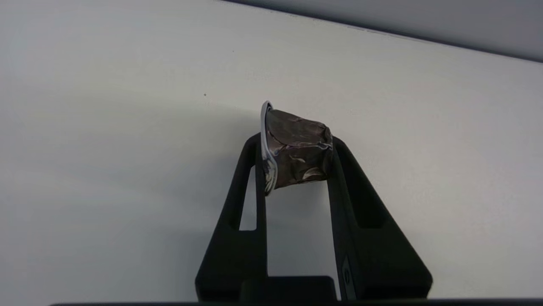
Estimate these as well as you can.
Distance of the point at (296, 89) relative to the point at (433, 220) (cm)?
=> 8.4
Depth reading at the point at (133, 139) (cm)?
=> 11.9
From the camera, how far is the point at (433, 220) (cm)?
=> 12.0
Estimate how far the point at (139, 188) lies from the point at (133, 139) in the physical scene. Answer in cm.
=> 2.2
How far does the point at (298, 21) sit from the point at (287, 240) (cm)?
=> 10.0
